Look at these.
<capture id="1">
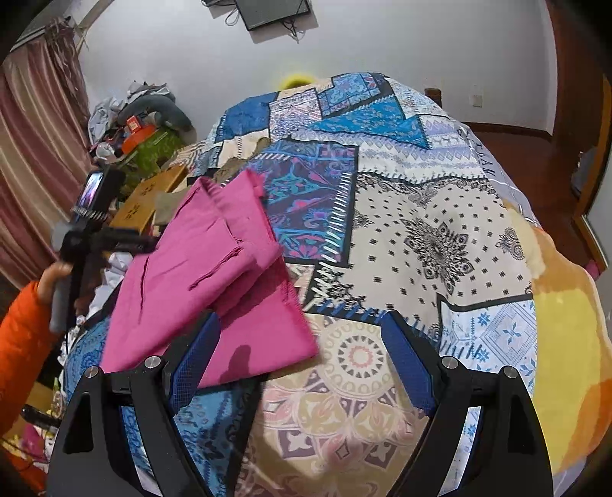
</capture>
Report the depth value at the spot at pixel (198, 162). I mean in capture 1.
66.9 cm, roughly.
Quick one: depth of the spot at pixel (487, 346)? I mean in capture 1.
It's roughly 16.0 cm from the lens.
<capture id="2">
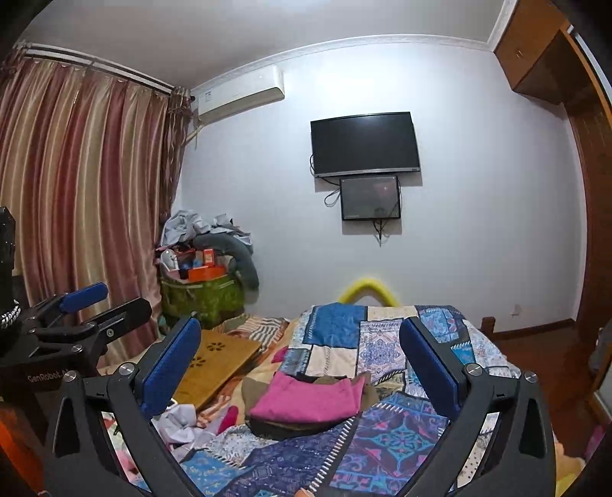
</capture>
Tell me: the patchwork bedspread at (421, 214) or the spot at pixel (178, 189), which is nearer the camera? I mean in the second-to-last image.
the patchwork bedspread at (421, 214)
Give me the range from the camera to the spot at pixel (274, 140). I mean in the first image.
Close to 65.3 cm.
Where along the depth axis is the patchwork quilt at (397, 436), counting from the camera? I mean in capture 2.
It's about 31.6 cm away.
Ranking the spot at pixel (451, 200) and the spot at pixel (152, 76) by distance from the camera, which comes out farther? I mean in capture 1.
Probably the spot at pixel (152, 76).
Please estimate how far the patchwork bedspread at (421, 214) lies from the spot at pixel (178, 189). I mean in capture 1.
Approximately 65.4 cm.
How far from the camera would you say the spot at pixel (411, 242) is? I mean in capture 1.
It's 22.7 cm away.
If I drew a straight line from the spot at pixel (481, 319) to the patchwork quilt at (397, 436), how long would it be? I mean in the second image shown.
Approximately 158.3 cm.
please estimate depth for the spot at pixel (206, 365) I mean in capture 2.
73.9 cm from the camera.
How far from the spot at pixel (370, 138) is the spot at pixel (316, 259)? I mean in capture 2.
roughly 95.1 cm
